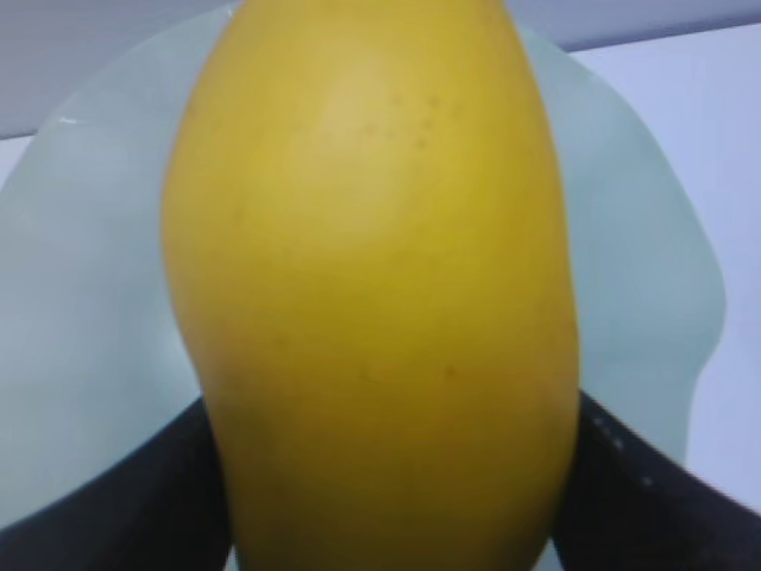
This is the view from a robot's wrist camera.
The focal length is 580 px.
Operator: In the end effector's frame, what displacement reaches the mango at <370, 287>?
Robot: It needs 0.4cm left, 4.7cm up and 3.2cm back.
Operator: Tell me the along-axis distance from the gripper's tips to the plate at <71, 299>.
Robot: Roughly 6.6cm ahead of the tips.
Operator: Sideways move to line up with the plate at <71, 299>, please.
Robot: From here, 9.9cm left.
